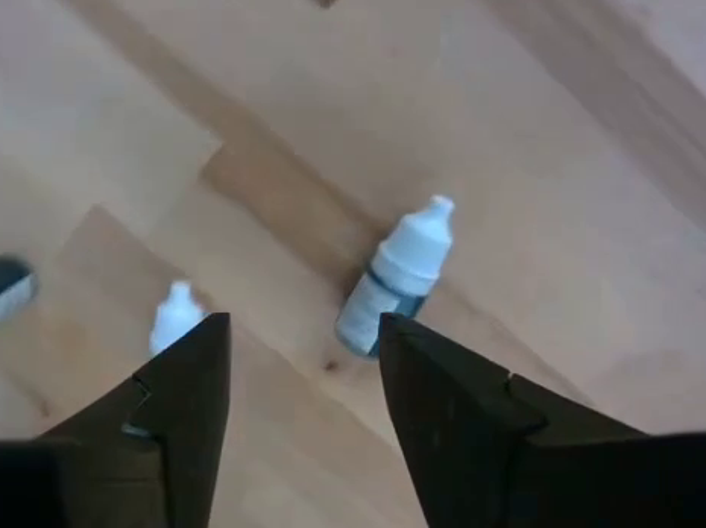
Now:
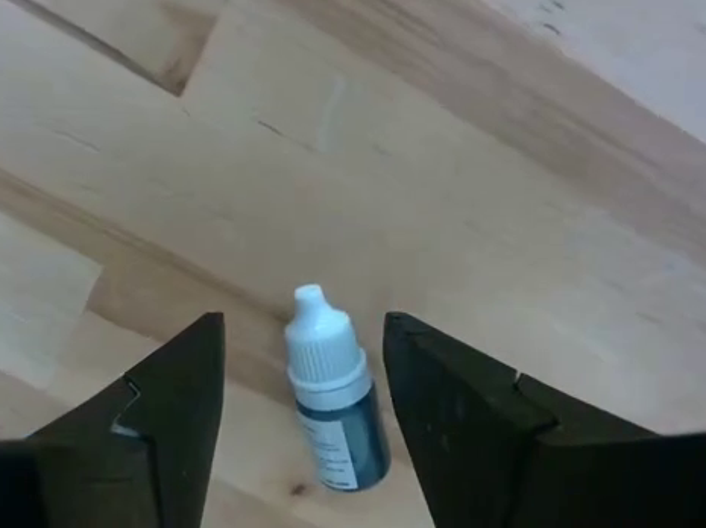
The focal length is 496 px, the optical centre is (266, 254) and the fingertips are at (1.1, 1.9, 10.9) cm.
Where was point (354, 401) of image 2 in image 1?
[420, 294]
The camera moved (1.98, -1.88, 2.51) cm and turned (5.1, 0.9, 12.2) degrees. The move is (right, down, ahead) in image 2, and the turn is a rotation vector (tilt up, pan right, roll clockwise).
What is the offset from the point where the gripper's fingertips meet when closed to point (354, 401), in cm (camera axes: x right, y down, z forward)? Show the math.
In image 1: (420, 294)
Lens distortion: small
Without the rotation = (420, 294) rotated by (-5.1, -0.9, -12.2) degrees = (422, 305)
Disparity in y = 305 - 401 = -96 px
Pixels from centre = 305 - 254 = 51 px
Depth = (focal length * move down - pixels from centre * move ahead) / disparity = (496 * (-1.88) - 51 * 2.51) / (-96) = (-932.48 - 128.01) / (-96) = -1060.49 / (-96) = 11.0 cm
Right of the camera = (x - centre x) * depth / focal length = (354 - 266) * 11.0 / 496 = 2.0 cm
Down from the camera = (y - centre y) * depth / focal length = (401 - 254) * 11.0 / 496 = 3.3 cm
Offset = (right, down, depth) - fingertips = (2.0, 3.3, 11.0) - (1.1, 1.9, 10.9) = (0.9, 1.4, 0.1) cm
Between the fingers? maybe
